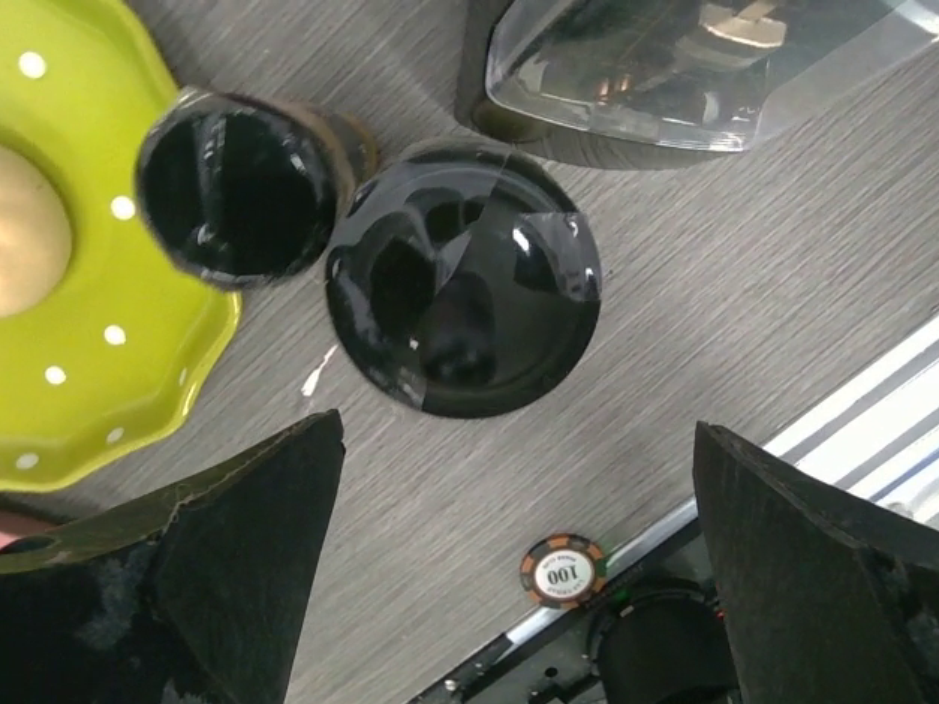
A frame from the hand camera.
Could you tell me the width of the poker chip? roughly 0.040 meters
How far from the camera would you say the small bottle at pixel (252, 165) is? roughly 0.133 meters
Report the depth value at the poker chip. roughly 0.298 meters
